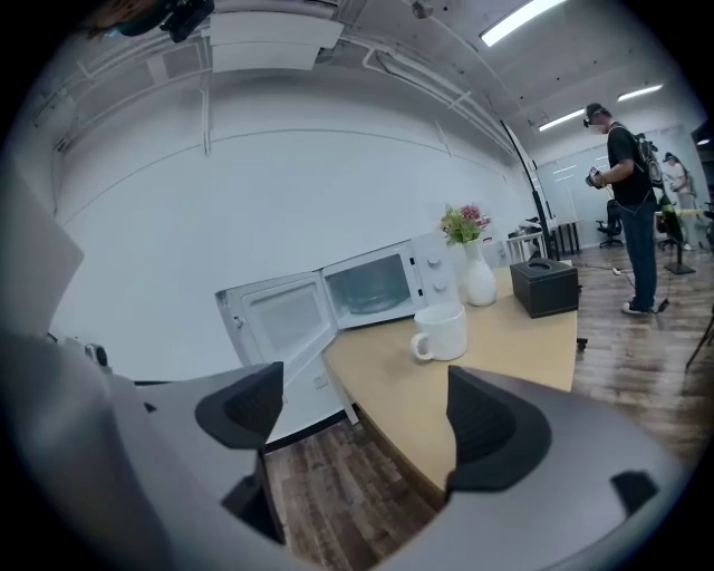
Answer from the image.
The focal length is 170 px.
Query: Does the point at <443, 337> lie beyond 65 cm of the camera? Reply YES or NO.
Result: NO.
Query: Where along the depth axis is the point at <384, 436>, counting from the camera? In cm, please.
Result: Approximately 18.2 cm.
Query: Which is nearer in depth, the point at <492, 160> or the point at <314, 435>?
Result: The point at <314, 435>.
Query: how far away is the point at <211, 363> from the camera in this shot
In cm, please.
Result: Approximately 72.2 cm.
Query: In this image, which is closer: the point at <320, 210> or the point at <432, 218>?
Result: The point at <320, 210>.
